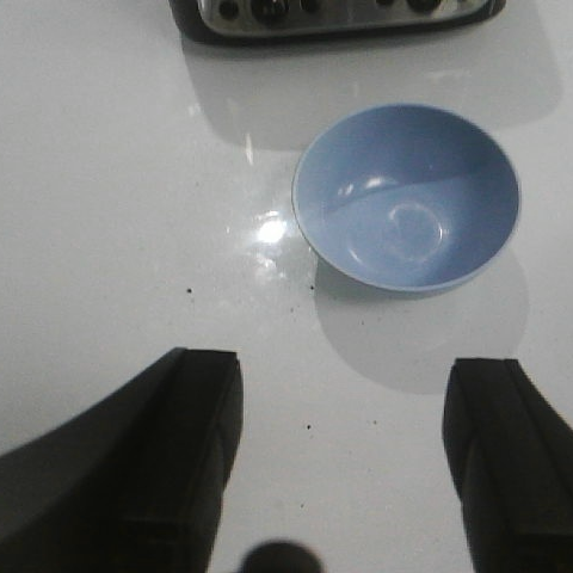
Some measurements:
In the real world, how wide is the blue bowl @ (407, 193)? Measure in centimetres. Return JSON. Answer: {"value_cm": 13.1}
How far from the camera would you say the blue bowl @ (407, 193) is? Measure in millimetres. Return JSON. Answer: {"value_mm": 397}
